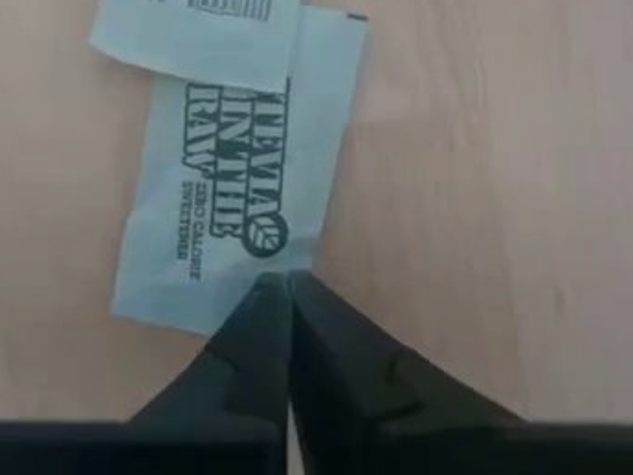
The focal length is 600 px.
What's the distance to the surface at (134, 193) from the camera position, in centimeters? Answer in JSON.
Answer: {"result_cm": 10}
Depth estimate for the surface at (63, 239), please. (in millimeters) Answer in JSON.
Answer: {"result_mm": 99}
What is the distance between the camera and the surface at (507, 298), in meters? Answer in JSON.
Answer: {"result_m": 0.11}
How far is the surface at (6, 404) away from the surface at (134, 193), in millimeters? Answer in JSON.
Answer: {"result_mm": 44}
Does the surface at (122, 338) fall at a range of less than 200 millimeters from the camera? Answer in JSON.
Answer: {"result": true}
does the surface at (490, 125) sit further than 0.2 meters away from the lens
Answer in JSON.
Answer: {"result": false}
